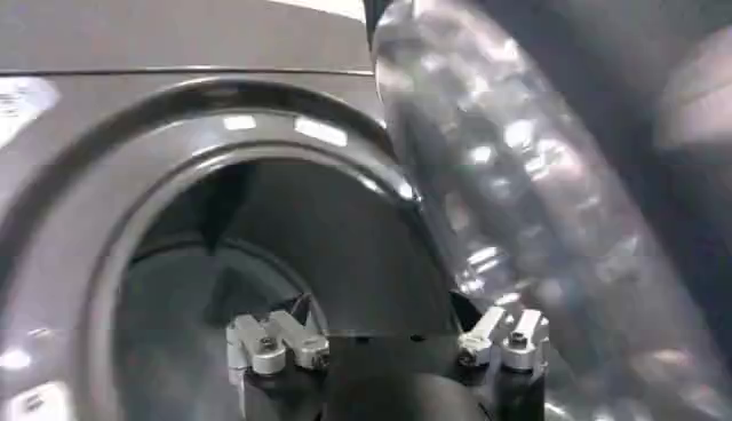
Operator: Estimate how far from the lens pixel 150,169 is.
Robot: I'd estimate 359 millimetres.
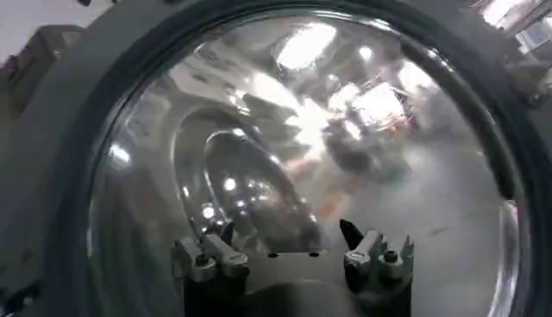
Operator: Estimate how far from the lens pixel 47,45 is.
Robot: I'd estimate 458 millimetres.
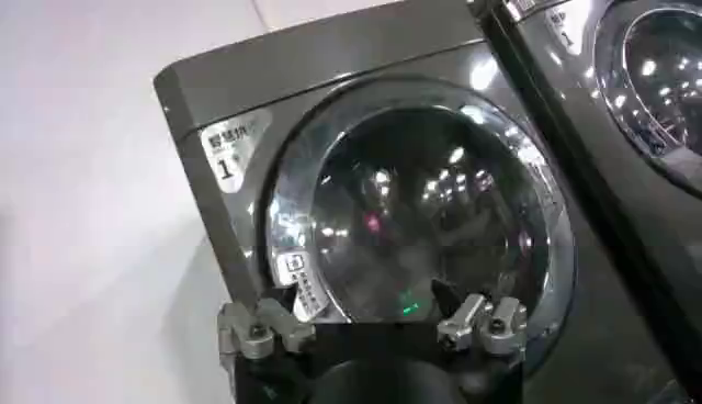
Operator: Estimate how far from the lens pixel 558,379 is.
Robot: I'd estimate 622 millimetres.
